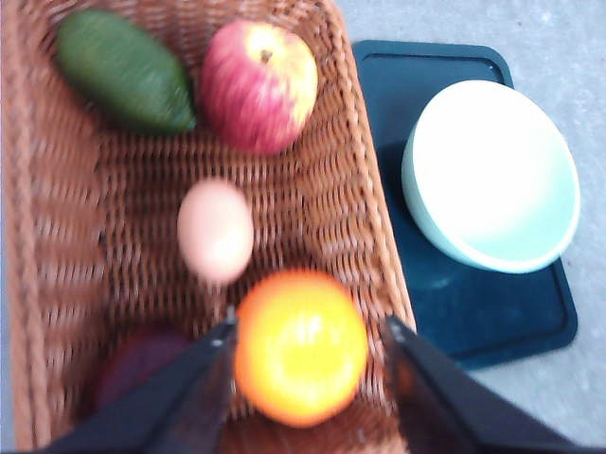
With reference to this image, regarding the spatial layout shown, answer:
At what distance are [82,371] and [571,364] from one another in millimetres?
359

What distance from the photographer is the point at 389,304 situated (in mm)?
254

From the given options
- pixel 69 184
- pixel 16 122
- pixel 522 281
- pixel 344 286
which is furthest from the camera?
pixel 522 281

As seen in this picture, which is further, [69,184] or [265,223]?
[265,223]

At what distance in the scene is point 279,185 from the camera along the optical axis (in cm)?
30.3

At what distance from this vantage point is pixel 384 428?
0.773 feet

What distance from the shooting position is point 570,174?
329 mm

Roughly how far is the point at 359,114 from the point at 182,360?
0.688 ft

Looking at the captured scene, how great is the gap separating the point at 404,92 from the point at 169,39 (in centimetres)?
19.1

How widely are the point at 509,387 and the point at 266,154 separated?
0.26 metres

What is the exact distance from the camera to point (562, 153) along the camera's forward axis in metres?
0.33

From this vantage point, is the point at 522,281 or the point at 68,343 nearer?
the point at 68,343

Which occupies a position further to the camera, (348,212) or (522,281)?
(522,281)

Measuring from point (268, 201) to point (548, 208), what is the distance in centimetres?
21.5

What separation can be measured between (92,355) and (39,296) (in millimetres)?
48

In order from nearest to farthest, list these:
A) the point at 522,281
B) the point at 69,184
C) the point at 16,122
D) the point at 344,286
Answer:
the point at 16,122
the point at 69,184
the point at 344,286
the point at 522,281

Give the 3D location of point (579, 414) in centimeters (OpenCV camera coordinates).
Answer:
(21.4, 15.2, 34.8)

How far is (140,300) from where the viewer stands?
0.845ft

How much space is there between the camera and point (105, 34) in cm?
23.0

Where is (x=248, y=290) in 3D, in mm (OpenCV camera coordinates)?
(-43, 42, 280)

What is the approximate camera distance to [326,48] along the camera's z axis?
288mm

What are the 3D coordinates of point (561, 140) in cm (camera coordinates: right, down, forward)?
(18.9, -6.6, 33.3)

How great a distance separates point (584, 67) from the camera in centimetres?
45.1
